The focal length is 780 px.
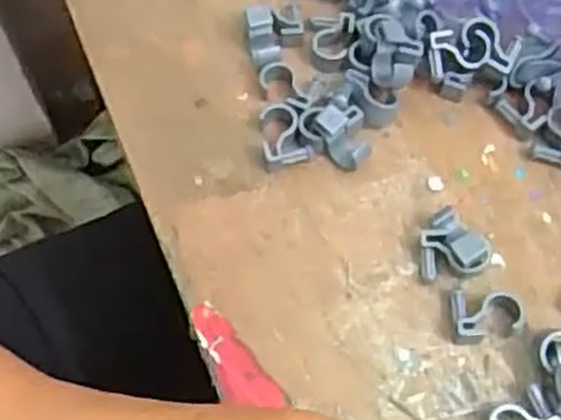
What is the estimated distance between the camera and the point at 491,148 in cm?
31.3

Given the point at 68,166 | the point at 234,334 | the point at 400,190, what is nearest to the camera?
the point at 234,334

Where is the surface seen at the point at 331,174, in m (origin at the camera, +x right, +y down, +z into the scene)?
(0.020, -0.014, 0.306)

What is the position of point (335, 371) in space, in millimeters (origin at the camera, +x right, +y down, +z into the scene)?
(19, 56, 272)

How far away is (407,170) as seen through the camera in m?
0.308

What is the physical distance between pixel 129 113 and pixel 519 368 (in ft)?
0.580

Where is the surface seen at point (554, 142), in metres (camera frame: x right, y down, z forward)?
(0.110, -0.027, 0.312)

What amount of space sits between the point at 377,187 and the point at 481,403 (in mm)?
89

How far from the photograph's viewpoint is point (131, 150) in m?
0.305

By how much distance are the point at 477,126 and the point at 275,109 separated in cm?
8.4

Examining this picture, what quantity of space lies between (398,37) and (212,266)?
117 mm

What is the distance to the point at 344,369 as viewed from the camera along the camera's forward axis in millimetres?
273

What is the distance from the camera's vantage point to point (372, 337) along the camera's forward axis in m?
0.278

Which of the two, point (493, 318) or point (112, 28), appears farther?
point (112, 28)

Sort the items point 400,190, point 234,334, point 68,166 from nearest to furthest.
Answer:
point 234,334, point 400,190, point 68,166

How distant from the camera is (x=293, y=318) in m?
0.280

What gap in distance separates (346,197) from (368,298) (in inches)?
1.64

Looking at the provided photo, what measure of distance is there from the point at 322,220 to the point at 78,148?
741mm

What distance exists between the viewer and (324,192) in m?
0.303

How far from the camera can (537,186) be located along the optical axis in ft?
1.009

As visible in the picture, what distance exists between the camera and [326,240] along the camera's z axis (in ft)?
0.969

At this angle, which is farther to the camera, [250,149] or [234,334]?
[250,149]

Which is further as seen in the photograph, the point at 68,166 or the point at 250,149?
the point at 68,166
